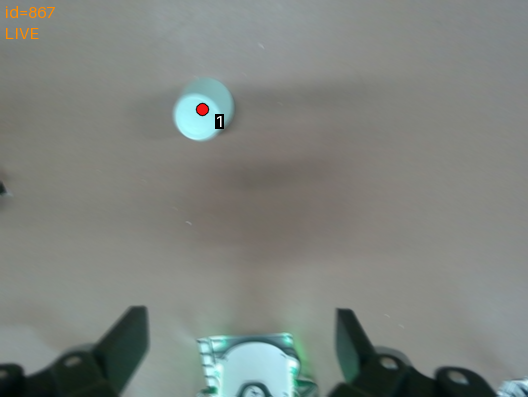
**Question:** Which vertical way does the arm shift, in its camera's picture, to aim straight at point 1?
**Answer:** up

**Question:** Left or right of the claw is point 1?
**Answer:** left

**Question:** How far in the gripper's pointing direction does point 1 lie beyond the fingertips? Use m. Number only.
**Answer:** 0.234

